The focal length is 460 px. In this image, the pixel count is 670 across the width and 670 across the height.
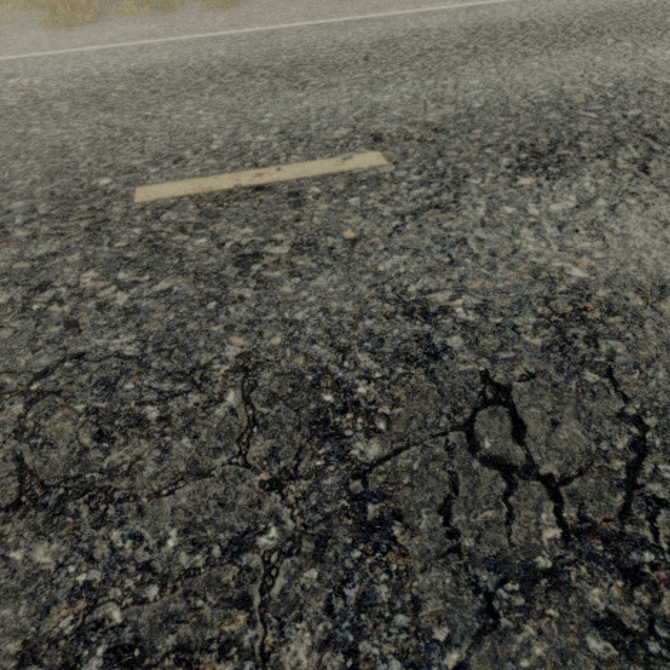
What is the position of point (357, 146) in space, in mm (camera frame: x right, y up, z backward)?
(137, 1212, -2991)

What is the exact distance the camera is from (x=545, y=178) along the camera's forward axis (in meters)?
2.65

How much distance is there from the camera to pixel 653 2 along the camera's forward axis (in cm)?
523

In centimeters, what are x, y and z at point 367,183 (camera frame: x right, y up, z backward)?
(18, 87, -267)

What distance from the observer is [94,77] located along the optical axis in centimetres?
421

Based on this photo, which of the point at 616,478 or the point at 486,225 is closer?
the point at 616,478

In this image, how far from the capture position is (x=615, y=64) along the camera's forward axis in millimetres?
3832

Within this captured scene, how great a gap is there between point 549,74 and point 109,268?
363 cm

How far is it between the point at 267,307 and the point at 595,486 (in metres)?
1.39

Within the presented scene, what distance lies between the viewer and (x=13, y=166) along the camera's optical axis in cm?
297

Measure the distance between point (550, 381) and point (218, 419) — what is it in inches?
48.8

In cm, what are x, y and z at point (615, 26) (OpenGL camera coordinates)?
(271, 299, -461)

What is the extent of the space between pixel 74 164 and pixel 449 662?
3.31 metres

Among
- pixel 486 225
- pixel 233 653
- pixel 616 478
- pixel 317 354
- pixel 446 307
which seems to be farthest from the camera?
pixel 486 225

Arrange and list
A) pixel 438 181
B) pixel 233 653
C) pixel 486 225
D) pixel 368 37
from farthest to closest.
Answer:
pixel 368 37
pixel 438 181
pixel 486 225
pixel 233 653

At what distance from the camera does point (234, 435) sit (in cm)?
159

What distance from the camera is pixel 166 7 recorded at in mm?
6744

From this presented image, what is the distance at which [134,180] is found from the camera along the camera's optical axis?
2.78m

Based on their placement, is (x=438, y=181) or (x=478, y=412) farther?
(x=438, y=181)

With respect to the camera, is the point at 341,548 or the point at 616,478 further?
the point at 616,478

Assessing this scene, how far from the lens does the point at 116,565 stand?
1316 millimetres

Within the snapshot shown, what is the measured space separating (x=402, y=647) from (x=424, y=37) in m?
5.16

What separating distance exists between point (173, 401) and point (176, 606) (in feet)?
2.29
